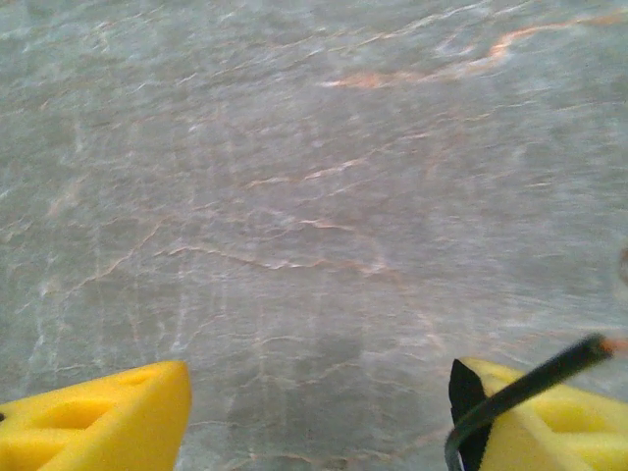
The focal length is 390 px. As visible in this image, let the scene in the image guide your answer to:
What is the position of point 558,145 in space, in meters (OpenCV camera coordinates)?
(0.122, -0.044, 0.186)

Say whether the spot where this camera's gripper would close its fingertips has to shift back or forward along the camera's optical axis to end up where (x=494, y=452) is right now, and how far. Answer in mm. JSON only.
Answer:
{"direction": "back", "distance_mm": 23}

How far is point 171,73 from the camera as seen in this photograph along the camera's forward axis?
212mm

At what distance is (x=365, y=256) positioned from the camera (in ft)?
0.571

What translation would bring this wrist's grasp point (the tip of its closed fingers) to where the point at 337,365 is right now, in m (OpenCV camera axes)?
(0.010, 0.019, 0.066)

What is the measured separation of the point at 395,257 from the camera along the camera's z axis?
0.173 m

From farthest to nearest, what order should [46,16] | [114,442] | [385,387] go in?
[46,16] > [385,387] > [114,442]

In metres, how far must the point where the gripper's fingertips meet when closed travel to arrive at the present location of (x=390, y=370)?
0.075

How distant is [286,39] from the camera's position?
216 mm

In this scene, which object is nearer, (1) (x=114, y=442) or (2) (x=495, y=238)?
(1) (x=114, y=442)

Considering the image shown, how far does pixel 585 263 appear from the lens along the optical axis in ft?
0.551

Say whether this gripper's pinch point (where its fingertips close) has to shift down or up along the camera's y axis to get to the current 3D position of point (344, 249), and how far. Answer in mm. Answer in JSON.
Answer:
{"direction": "up", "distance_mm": 29}

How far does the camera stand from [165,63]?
0.215 meters

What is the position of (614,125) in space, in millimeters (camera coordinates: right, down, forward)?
(150, -55, 188)

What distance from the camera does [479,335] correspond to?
0.527 ft

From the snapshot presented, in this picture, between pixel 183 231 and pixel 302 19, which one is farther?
pixel 302 19

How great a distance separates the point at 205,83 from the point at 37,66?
10.1cm

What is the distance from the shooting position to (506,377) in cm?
8.0

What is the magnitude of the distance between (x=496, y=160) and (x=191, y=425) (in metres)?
0.181

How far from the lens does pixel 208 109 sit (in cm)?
20.3

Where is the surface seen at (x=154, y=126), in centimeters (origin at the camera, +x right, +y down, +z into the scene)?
(-8.1, -5.8, 20.2)

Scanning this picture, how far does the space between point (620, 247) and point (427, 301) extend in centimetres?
9.0

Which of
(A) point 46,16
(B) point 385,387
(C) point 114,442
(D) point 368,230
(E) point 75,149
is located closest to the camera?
(C) point 114,442

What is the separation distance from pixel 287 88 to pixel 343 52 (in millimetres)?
38

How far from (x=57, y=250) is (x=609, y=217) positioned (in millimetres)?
257

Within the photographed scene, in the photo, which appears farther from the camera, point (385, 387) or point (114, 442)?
point (385, 387)

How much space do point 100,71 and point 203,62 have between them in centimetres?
5.9
